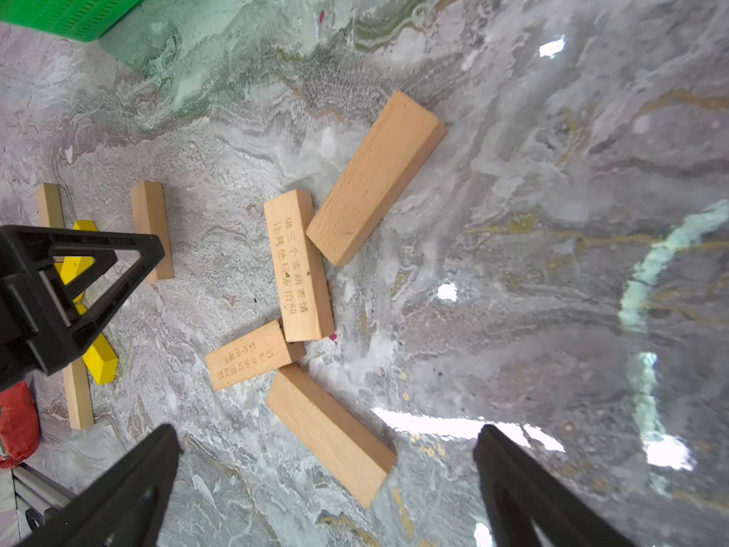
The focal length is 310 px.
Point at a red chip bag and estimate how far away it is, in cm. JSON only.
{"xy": [5, 424], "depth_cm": 43.7}
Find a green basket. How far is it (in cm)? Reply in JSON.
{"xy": [81, 19], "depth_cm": 25.1}
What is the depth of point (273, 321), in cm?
17.8
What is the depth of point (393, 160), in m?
0.132
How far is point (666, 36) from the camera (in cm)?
9.7
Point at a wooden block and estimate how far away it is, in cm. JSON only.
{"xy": [406, 133], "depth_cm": 12.9}
